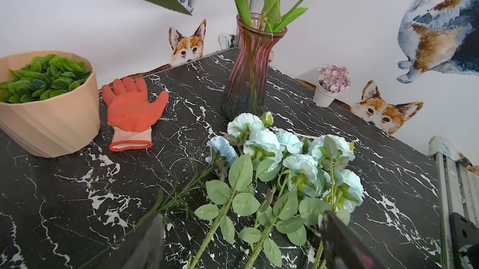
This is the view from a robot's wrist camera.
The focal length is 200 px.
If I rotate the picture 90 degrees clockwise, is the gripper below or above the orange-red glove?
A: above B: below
B
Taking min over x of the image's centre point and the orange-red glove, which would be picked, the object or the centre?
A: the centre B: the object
B
